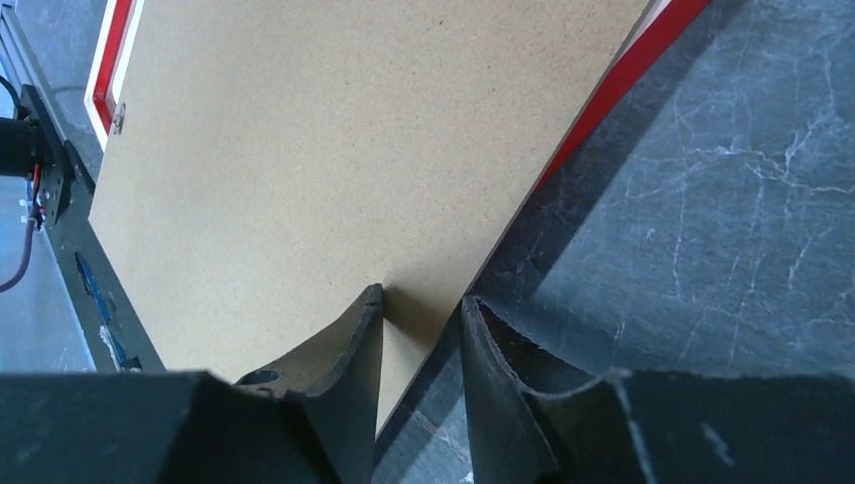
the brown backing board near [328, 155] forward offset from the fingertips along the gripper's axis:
6 cm
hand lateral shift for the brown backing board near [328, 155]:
Left: 4 cm
